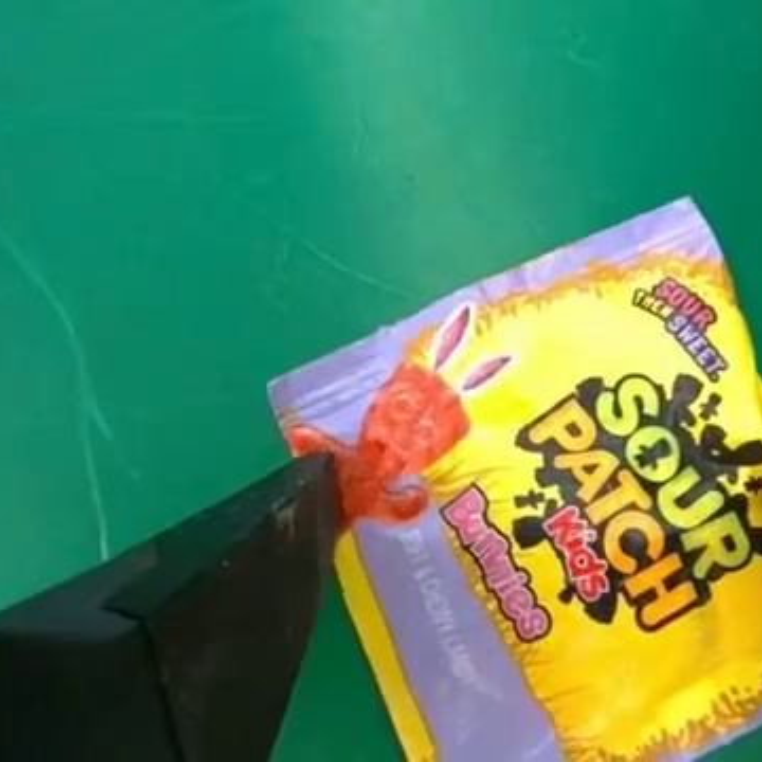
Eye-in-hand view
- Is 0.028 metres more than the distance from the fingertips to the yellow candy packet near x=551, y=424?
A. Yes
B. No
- A. Yes
